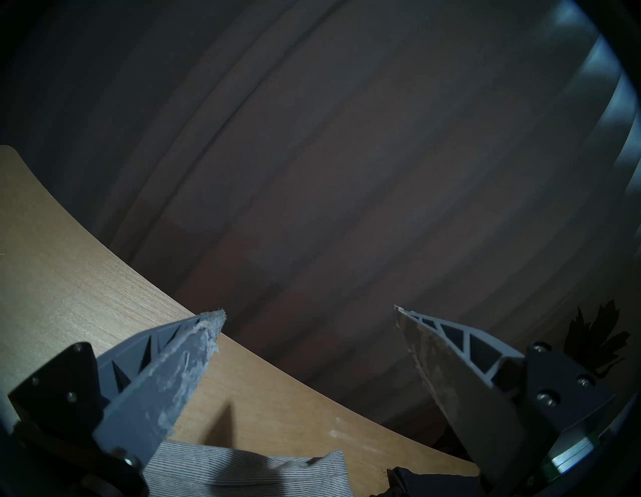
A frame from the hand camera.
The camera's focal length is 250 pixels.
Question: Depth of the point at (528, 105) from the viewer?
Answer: ~60 cm

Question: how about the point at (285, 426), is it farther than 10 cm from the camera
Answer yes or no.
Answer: yes

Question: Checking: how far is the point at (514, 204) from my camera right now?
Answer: ~72 cm

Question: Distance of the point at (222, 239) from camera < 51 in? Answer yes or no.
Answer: yes

